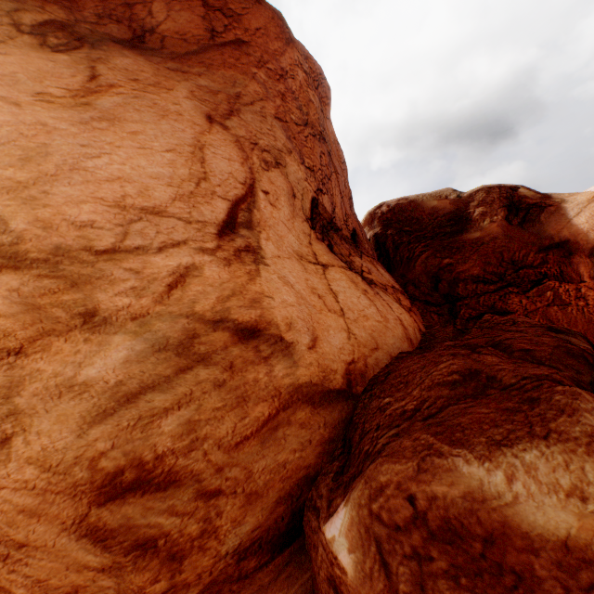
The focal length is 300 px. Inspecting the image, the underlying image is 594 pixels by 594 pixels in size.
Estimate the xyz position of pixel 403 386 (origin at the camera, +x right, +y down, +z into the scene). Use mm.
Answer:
(1929, 1626, 5391)

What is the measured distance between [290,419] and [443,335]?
5.20 m

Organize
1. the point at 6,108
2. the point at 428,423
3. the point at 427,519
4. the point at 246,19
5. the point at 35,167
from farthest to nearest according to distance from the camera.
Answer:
the point at 246,19, the point at 6,108, the point at 35,167, the point at 428,423, the point at 427,519

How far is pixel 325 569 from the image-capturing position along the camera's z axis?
15.0 feet

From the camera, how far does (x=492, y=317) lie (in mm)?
6742

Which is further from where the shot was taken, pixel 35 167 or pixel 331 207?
pixel 331 207

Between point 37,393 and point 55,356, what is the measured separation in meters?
0.58

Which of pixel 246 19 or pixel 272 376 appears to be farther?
pixel 246 19

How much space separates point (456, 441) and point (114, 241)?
19.9 feet

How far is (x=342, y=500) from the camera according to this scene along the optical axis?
4.68 meters

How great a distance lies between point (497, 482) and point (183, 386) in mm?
4341

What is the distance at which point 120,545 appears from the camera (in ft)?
15.1

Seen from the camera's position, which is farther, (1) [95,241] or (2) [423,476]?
(1) [95,241]

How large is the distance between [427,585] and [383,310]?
17.9 feet

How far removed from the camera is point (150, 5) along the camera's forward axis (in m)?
8.89

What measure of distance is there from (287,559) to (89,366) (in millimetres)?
4883

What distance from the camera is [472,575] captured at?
3248mm

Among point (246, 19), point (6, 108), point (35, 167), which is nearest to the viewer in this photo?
point (35, 167)

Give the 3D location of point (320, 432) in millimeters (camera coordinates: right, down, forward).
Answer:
(437, 2511, 5484)

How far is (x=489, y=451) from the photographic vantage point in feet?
11.0

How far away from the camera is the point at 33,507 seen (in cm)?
432

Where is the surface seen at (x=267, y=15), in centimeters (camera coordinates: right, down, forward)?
(-103, -996, 1050)

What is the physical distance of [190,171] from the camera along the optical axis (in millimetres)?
6457
